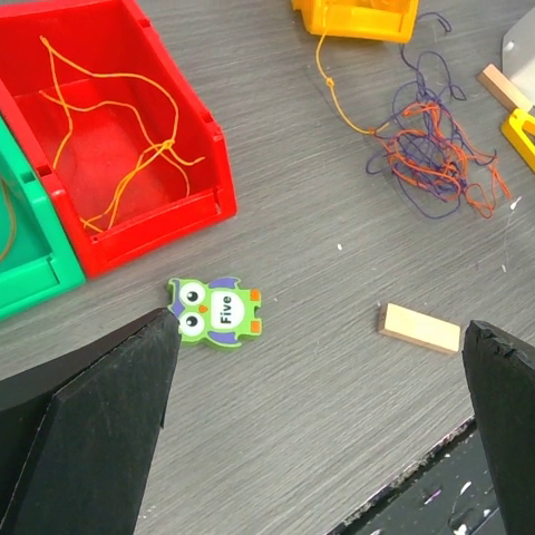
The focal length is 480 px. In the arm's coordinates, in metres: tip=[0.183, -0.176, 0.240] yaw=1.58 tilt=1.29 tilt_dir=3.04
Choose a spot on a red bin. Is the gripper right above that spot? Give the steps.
Red bin: at (118, 94)
Where the gripper would land: (210, 409)
Gap right in the image ≈ -0.101 m
Gap up in the image ≈ 0.250 m
Image right, in the arm's axes = (cos(yaw), sin(yaw)) = (cos(1.58), sin(1.58)) = (-0.009, 1.000)
Image up, in the arm's axes = (-sin(yaw), cos(yaw)) = (-1.000, -0.009)
Move = gap right * image right + gap up * image up = -0.101 * (-0.009, 1.000) + 0.250 * (-1.000, -0.009) = (-0.249, -0.103) m
New position = tip + move = (0.183, -0.176) + (-0.249, -0.103) = (-0.066, -0.279) m
Length of the move = sqrt((-0.249)^2 + (-0.103)^2) = 0.269 m
Lined up (within 0.02 m)? 0.269 >= 0.02, so no
